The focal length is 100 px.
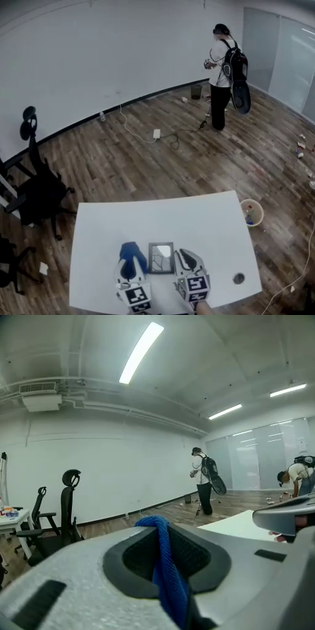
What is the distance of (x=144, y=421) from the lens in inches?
126.87

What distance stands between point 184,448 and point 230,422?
247.2 centimetres

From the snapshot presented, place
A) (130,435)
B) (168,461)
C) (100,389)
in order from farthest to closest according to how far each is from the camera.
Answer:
(168,461) > (130,435) > (100,389)

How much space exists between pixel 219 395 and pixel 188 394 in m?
1.22

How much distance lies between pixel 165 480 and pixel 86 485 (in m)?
2.46

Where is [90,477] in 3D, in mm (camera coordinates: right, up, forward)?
(-1692, -114, 2282)

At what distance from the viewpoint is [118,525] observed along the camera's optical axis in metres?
2.12

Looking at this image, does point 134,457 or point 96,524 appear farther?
point 134,457

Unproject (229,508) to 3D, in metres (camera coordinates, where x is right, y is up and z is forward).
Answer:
(1.801, -0.912, 2.091)

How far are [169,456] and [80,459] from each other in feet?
9.27

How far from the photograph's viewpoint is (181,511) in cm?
254.4

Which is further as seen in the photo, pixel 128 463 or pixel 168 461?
pixel 168 461

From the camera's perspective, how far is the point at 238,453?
3410mm

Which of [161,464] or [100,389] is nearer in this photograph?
[100,389]

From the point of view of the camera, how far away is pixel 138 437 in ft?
10.07

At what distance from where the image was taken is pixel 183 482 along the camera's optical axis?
4.00 metres

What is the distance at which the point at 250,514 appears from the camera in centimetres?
41.0

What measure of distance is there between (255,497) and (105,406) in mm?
4882

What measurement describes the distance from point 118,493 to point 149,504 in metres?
1.01

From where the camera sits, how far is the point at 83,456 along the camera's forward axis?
221.8 centimetres

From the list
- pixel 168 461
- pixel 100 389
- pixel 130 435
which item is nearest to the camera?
pixel 100 389

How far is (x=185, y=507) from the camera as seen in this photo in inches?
111.66

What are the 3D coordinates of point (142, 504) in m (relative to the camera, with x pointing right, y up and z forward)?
(-0.457, -0.987, 3.002)
